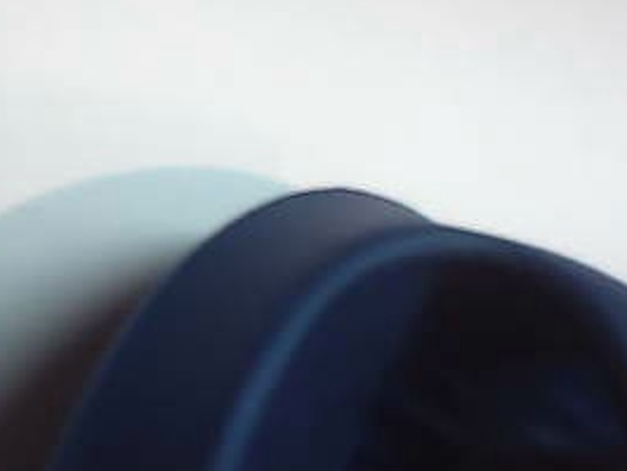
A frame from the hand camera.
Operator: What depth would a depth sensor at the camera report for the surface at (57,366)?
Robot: 11.8cm
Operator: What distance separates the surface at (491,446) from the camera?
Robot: 15.4cm
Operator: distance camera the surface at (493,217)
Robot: 19.0cm
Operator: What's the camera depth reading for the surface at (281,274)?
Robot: 11.3cm
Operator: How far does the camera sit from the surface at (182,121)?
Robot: 13.6cm
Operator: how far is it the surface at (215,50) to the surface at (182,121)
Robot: 1.2cm
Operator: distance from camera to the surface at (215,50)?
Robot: 14.2cm
